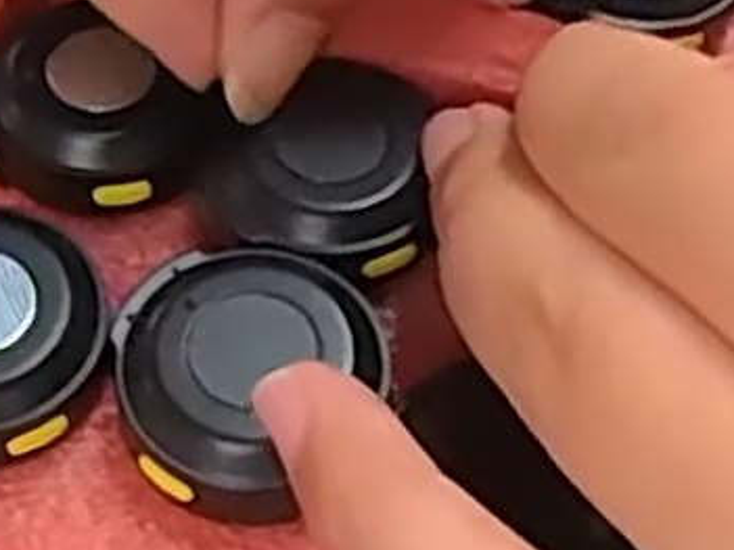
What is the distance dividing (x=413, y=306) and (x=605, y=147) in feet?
0.17

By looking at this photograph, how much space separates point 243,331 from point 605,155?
0.164ft

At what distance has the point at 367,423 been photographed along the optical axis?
0.464 feet

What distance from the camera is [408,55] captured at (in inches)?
7.52

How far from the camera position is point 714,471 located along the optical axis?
0.385 ft

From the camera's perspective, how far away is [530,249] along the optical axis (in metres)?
0.14

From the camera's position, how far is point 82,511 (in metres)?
0.17

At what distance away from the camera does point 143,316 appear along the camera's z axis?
0.553ft

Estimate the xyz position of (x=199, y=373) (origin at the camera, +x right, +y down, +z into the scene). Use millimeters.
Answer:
(-18, 10, 162)

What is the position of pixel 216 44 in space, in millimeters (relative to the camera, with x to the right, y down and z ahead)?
(-17, -26, 170)

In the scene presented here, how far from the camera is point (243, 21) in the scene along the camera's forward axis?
0.17 meters

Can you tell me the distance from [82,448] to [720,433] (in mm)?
78

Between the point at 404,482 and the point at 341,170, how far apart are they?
0.177 ft

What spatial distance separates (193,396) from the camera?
16.1cm

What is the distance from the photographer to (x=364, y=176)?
0.588 feet

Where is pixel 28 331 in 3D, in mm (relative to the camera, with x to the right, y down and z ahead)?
(-37, 6, 163)

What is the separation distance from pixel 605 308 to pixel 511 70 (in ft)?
0.22
